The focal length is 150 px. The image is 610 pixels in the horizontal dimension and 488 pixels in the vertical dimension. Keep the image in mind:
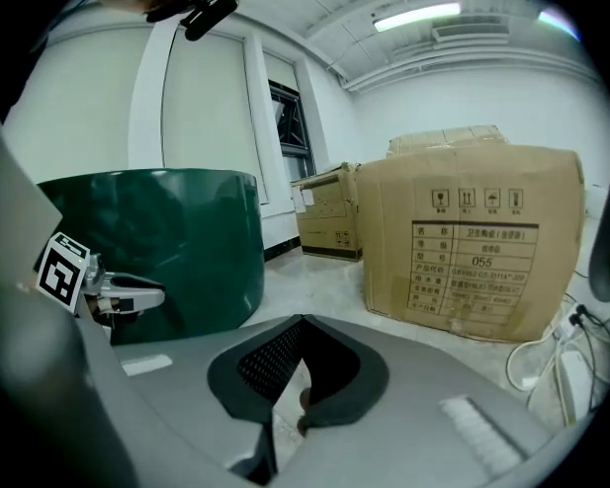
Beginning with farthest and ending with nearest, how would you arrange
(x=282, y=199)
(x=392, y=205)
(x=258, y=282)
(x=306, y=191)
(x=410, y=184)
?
(x=282, y=199) > (x=306, y=191) > (x=258, y=282) > (x=392, y=205) > (x=410, y=184)

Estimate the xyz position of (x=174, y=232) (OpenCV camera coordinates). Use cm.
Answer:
(-28.9, -2.5, 27.1)

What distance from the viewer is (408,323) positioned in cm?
35.1

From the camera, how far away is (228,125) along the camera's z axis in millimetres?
961

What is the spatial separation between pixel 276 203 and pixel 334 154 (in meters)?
1.133

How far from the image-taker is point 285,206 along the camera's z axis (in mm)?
1209

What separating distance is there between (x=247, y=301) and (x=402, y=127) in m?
3.157

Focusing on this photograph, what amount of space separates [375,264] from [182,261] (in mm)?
479

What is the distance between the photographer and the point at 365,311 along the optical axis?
45.1cm

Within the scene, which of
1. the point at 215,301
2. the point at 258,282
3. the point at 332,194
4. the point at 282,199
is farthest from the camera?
the point at 282,199

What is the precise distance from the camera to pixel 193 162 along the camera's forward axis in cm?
82.7

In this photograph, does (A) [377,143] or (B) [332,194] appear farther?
(A) [377,143]

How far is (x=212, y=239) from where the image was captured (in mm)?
354

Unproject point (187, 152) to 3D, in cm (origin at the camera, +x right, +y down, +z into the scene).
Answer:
(-82.1, -63.5, 78.6)

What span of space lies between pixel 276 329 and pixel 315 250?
93.0cm

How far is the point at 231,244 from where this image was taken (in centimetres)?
41.5

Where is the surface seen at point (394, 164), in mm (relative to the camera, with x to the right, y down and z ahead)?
(188, -167, 262)

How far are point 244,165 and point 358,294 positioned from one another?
1.241 meters

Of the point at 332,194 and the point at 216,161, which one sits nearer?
the point at 332,194

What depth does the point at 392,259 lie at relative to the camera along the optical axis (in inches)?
13.11

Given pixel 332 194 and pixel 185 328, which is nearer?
pixel 185 328

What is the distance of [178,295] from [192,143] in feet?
3.621

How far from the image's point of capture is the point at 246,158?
111.3cm
